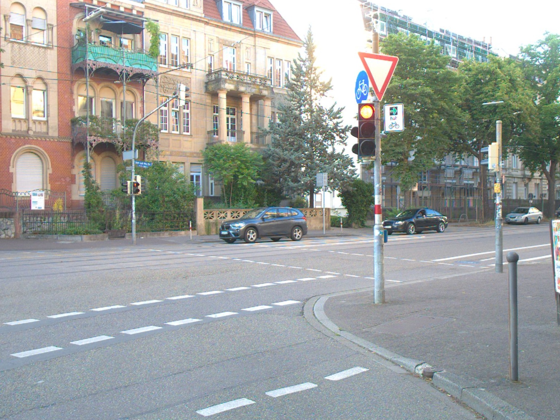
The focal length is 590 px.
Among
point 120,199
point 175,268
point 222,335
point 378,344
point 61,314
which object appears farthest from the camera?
point 120,199

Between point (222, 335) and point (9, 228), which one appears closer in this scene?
point (222, 335)

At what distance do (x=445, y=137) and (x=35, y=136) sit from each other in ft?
87.8

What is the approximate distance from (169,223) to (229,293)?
2206 centimetres

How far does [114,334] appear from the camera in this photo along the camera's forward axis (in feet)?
24.9

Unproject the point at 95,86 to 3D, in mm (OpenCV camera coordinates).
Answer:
(-10869, -6952, 35617)

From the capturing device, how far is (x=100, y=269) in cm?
1562

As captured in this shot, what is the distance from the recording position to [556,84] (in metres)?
51.7

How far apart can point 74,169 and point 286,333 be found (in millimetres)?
29889

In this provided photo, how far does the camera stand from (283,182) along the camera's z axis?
129ft

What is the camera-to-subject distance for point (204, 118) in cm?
4079

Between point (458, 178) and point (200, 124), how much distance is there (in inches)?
1295

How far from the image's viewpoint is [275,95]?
4518 cm

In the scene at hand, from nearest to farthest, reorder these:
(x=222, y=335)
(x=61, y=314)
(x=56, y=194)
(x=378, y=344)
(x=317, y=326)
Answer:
(x=378, y=344), (x=222, y=335), (x=317, y=326), (x=61, y=314), (x=56, y=194)

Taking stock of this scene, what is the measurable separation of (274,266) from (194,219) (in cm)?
1809

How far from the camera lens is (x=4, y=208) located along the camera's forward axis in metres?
31.4

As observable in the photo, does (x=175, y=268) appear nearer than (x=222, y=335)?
No

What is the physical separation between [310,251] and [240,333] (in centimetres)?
1329

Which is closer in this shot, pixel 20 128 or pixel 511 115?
pixel 20 128

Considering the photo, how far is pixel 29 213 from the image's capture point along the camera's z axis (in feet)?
102

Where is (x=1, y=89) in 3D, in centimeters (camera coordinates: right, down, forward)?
(-1460, -601, 3194)

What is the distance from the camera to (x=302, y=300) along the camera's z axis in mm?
10089

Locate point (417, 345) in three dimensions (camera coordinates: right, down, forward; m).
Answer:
(1.49, 1.41, 6.39)
